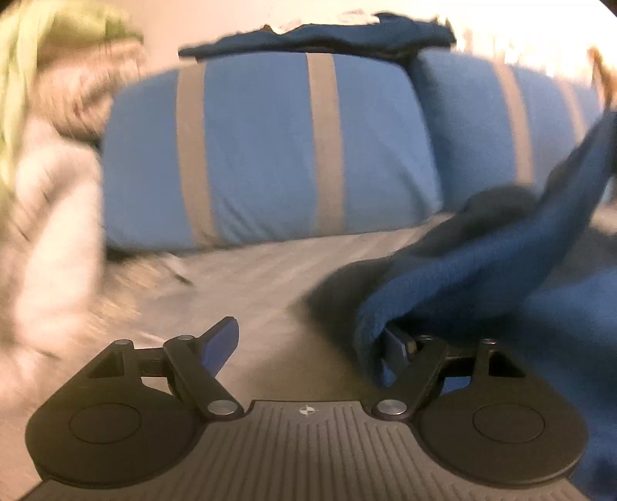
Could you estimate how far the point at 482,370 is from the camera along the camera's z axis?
0.068 metres

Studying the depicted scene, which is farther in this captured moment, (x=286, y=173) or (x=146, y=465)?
(x=286, y=173)

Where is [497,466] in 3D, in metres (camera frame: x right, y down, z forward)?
(0.037, 0.041, 0.035)

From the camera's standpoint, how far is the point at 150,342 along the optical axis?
0.275 m

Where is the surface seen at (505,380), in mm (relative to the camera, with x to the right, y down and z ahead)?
(56, 35, 62)

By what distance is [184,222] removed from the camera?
39.3 cm

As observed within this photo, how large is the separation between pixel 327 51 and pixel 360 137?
0.169 meters

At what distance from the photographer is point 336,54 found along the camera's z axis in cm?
38.0

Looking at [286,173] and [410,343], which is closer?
[410,343]

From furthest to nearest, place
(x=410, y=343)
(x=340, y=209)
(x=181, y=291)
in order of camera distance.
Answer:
1. (x=340, y=209)
2. (x=181, y=291)
3. (x=410, y=343)

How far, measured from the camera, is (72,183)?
292 mm

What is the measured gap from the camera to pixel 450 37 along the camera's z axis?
14.28 inches

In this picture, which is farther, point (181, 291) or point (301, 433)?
point (181, 291)

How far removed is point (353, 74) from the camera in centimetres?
38.2

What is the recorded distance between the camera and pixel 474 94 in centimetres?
37.4

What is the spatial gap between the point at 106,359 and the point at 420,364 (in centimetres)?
10.1

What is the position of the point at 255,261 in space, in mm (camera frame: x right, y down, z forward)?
(-77, 4, 414)

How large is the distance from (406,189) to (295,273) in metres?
0.211

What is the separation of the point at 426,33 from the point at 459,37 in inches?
5.91

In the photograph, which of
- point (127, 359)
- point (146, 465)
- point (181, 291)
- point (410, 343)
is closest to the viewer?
point (146, 465)

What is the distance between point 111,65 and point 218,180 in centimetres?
37.2

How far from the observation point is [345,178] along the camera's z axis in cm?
40.2

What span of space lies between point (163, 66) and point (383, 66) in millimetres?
603
